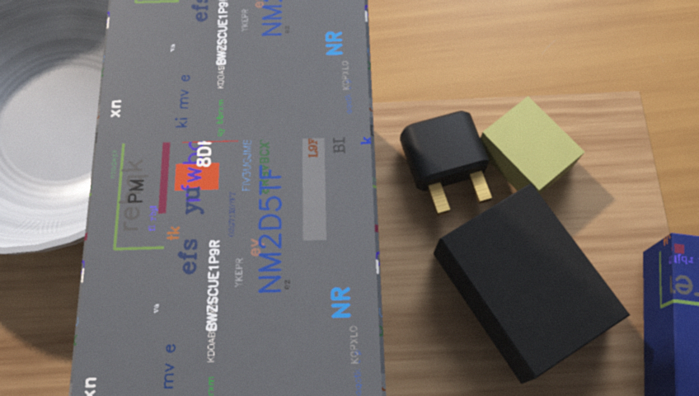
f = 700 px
Q1. what is distance of the box located at (528, 283) to the camera
Answer in inches.
A1. 12.5 inches from the camera.

Q2. How far is the block located at (529, 147) from me, looking through this camera (inches)?
A2. It's roughly 13.7 inches from the lens.

Q3. In this image, is the charger located at (446, 156) over 30 inches away from the camera?
A3. Nope

